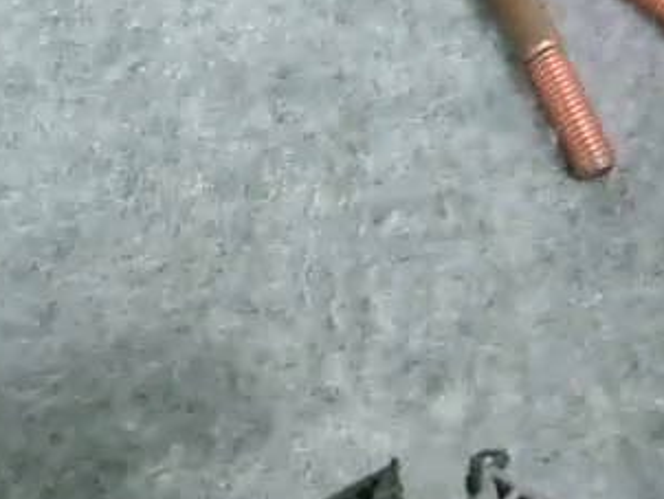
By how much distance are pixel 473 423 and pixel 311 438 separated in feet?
0.11

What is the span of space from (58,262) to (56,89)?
0.04 metres

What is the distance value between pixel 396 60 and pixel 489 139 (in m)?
0.03

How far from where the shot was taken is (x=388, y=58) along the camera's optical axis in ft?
0.74

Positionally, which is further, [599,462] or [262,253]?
[262,253]

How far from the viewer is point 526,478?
19.1cm

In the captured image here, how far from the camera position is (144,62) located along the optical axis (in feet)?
0.75

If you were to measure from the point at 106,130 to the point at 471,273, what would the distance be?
84 millimetres

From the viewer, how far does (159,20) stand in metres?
0.23

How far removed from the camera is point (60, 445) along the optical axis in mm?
202

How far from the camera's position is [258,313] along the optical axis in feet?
0.68

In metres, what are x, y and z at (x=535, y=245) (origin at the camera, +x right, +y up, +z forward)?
(0.043, 0.001, 0.207)

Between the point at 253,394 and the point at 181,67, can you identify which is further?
the point at 181,67

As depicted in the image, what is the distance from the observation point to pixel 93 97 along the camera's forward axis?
22.8cm

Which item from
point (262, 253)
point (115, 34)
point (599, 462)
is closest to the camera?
point (599, 462)

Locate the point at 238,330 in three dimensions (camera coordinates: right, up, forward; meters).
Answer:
(-0.019, -0.017, 0.207)

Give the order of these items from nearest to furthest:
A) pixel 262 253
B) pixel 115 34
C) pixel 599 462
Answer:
pixel 599 462
pixel 262 253
pixel 115 34

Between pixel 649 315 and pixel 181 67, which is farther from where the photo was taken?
pixel 181 67

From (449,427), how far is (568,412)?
2.4cm

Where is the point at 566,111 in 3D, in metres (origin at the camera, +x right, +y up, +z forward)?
(0.049, 0.029, 0.209)

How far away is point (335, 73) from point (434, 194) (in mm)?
36

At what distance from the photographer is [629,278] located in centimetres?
20.2

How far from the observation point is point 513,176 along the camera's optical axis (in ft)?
0.70
